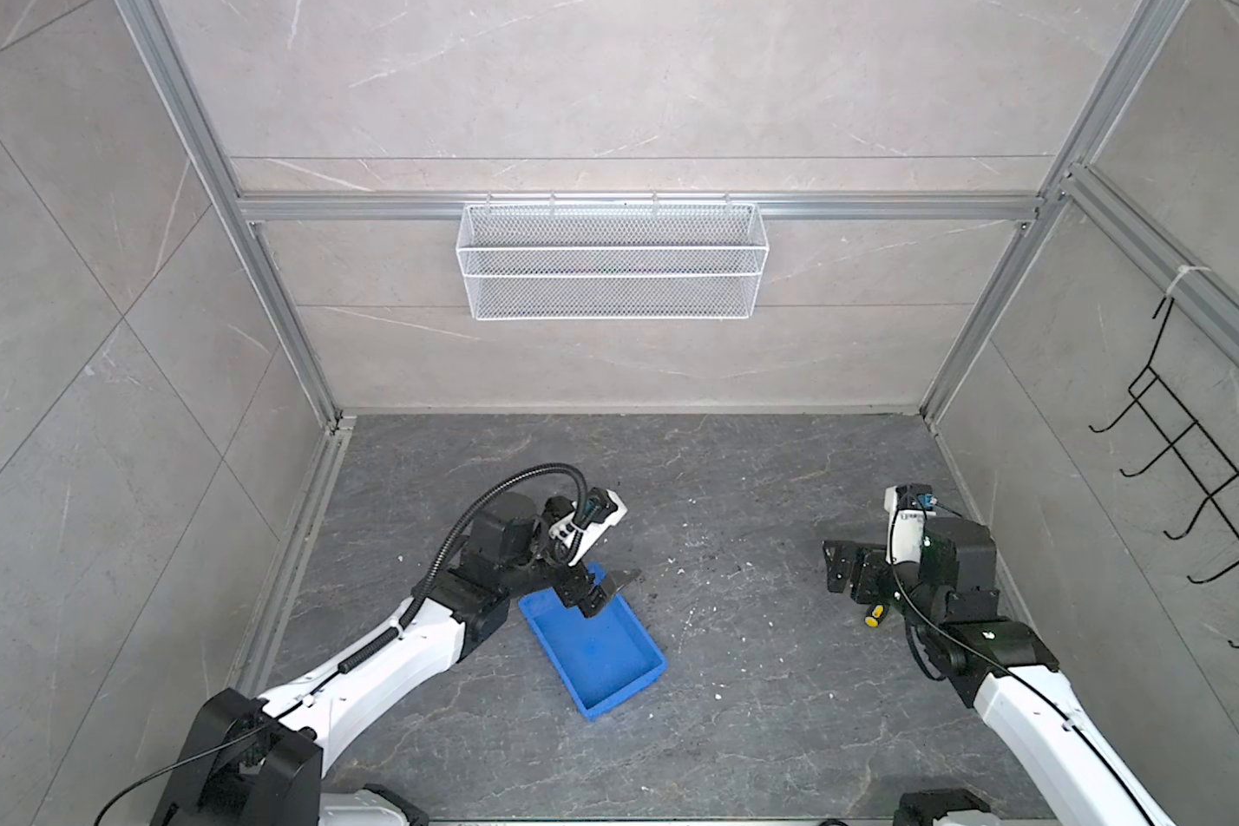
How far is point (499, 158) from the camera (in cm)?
89.5
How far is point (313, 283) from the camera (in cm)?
105.3
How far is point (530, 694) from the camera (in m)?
0.885
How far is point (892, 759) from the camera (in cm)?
83.4
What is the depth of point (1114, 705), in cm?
85.6
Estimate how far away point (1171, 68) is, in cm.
77.6
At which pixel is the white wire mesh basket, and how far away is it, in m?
(508, 272), 0.959 m
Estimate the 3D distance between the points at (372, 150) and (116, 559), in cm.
62.3
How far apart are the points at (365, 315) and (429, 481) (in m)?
0.309
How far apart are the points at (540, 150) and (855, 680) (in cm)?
87.2
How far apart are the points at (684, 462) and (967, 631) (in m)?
0.633
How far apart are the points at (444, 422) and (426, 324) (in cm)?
19.5
